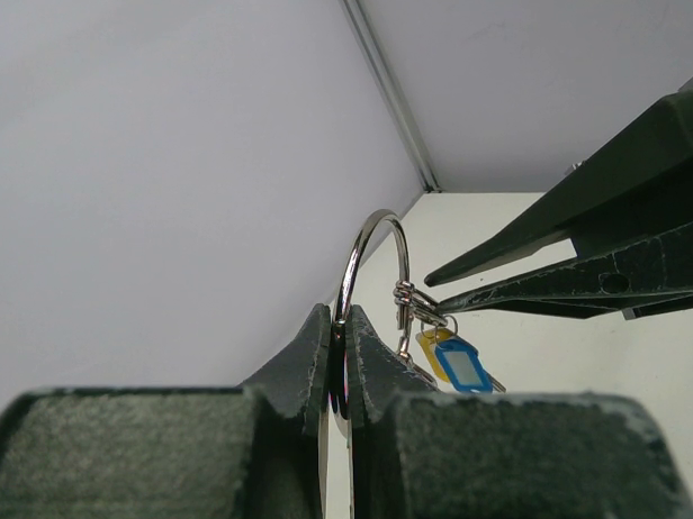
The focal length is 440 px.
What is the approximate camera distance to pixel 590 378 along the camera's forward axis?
0.487m

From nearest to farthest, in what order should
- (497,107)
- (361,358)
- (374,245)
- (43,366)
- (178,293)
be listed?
(361,358), (43,366), (178,293), (497,107), (374,245)

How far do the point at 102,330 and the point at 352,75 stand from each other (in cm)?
61.4

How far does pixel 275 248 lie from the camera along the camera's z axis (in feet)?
2.515

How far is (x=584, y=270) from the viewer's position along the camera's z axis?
6.56 inches

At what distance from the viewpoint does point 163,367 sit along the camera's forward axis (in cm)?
65.9

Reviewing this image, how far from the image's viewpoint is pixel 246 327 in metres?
0.746

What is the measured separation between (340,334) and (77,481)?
3.45 inches

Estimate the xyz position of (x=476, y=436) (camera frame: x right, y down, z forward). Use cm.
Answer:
(1.0, 1.3, 3.2)

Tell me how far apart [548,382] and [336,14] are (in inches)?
27.66

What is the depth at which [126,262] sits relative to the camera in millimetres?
609

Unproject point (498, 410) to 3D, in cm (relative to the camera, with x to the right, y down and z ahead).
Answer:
(1.2, 1.2, 3.4)

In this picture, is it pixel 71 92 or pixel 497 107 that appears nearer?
pixel 71 92

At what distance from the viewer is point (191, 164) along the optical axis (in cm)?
65.5

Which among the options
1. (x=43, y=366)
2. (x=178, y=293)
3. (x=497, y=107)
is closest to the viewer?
(x=43, y=366)

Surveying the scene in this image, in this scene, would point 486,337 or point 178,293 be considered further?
point 178,293

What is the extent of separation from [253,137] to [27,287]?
382 millimetres

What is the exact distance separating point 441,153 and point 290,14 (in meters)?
0.398

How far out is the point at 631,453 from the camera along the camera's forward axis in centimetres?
3.2

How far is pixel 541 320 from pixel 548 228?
0.447m

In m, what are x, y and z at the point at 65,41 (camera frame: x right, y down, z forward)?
(-0.346, -0.270, 0.535)

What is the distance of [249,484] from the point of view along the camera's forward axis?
1.28 inches

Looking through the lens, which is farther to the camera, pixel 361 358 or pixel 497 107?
pixel 497 107
